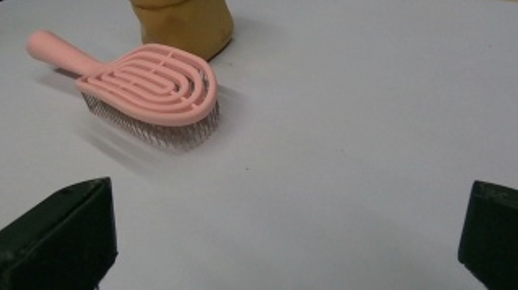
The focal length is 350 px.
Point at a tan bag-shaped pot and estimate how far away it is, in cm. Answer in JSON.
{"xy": [181, 10], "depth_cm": 27.6}
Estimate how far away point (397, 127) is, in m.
0.228
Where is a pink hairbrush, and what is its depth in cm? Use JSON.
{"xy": [146, 91], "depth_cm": 24.3}
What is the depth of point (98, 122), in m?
0.280
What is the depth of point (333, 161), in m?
0.216
